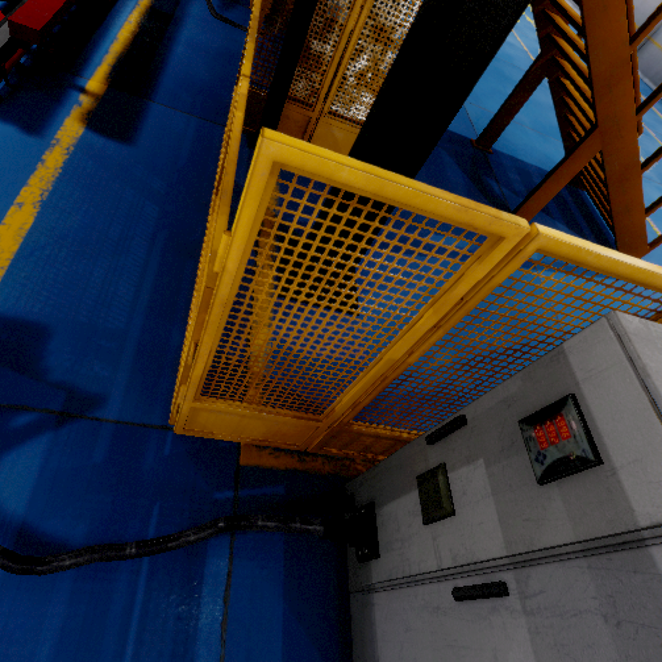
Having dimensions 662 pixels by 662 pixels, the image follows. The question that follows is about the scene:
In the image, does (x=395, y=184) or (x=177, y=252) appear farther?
(x=177, y=252)

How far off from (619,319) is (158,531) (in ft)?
8.43

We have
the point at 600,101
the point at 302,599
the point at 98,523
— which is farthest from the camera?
the point at 600,101

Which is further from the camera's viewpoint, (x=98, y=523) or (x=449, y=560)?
(x=98, y=523)

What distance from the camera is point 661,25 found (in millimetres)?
19211

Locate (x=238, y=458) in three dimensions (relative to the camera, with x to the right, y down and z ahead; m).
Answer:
(-0.67, 0.91, 2.92)

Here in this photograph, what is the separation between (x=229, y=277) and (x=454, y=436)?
1.32 meters

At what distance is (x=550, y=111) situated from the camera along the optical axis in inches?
443

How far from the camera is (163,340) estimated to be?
3207 mm

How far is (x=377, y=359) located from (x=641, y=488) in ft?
3.85

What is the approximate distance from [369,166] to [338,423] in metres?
1.81

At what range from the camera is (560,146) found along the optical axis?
32.4ft

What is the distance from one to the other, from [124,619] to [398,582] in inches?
59.3

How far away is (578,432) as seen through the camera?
150 centimetres

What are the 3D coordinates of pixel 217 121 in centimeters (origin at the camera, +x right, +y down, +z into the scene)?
(-143, -258, 522)

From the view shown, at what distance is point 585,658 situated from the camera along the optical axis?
1.33m

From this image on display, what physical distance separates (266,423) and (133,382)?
3.37 ft

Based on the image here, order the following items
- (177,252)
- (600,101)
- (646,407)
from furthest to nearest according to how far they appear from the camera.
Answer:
(600,101) → (177,252) → (646,407)

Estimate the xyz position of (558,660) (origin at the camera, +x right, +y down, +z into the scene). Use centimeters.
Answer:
(73, 107, 140)

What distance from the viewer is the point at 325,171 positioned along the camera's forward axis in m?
1.30

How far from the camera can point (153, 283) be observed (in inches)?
137

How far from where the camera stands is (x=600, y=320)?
5.08 feet

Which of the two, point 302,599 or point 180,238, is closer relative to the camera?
point 302,599
